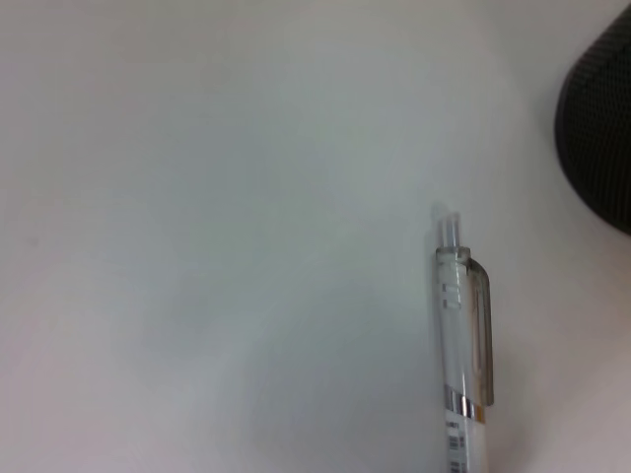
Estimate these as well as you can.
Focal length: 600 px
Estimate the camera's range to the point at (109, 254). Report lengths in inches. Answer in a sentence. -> The estimated depth of the point at (109, 254) from the camera is 7.7 in.
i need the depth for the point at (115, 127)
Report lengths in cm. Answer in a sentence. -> The point at (115, 127) appears at a camera distance of 20.3 cm.
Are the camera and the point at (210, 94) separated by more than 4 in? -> yes
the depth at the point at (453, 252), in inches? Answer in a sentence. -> Relative to the camera, the point at (453, 252) sits at a depth of 7.6 in.
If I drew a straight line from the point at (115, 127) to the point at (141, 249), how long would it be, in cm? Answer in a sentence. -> The distance from the point at (115, 127) to the point at (141, 249) is 4.3 cm.
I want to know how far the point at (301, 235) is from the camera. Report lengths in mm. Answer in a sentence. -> Along the camera's viewing axis, the point at (301, 235) is 197 mm out.
